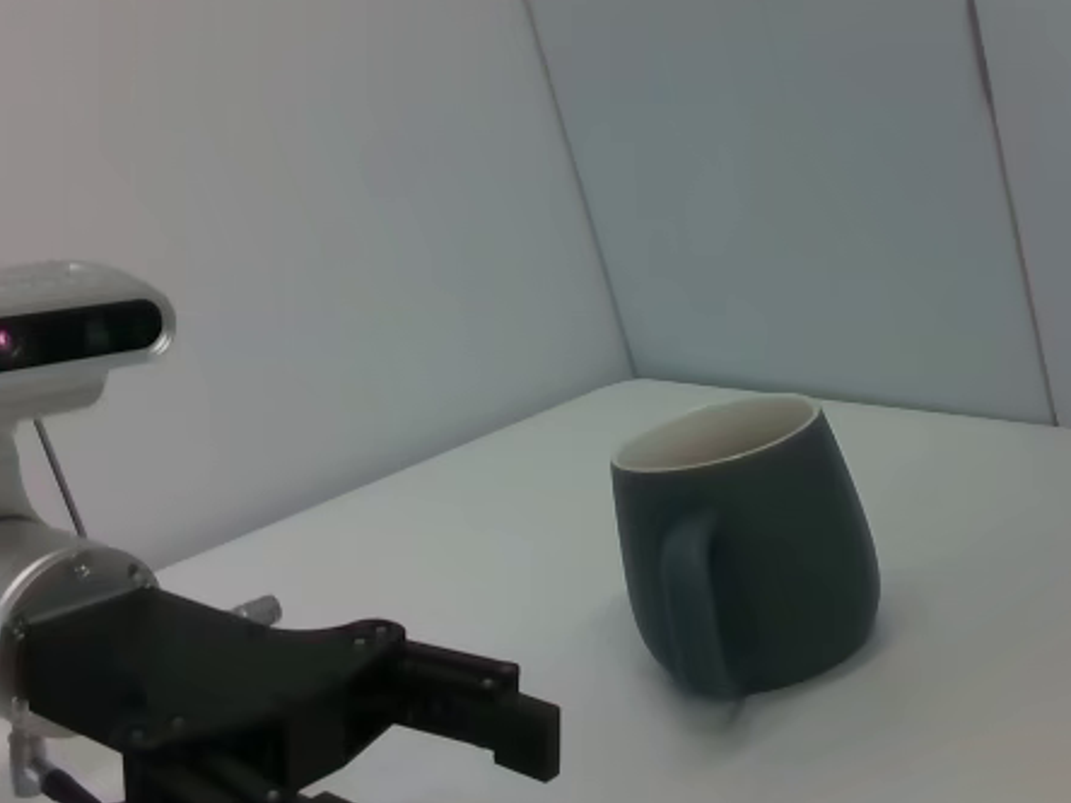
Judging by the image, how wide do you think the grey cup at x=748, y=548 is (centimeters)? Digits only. 8.8
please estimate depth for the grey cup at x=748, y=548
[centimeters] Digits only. 49.9
